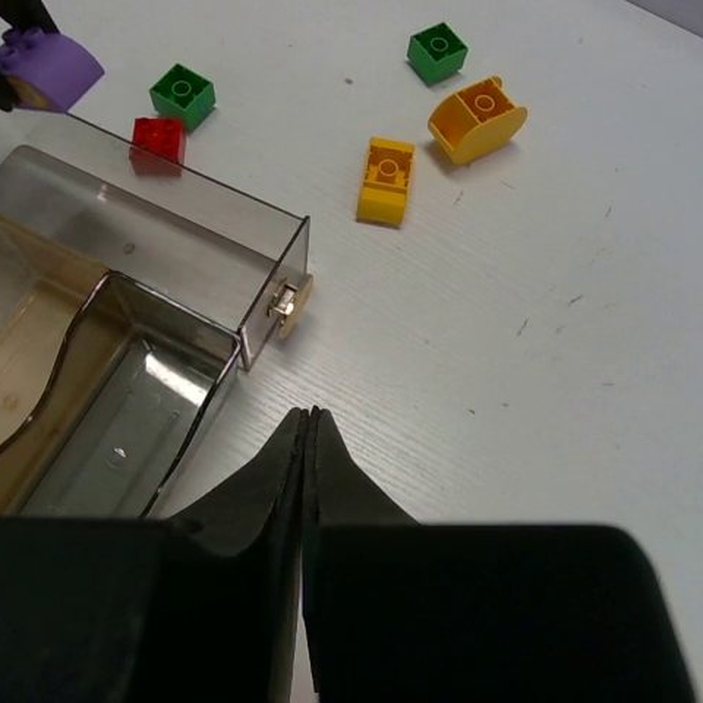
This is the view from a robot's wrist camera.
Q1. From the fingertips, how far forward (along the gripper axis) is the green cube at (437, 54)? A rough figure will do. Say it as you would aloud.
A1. Three hundred sixty-nine millimetres

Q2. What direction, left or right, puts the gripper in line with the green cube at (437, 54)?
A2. Right

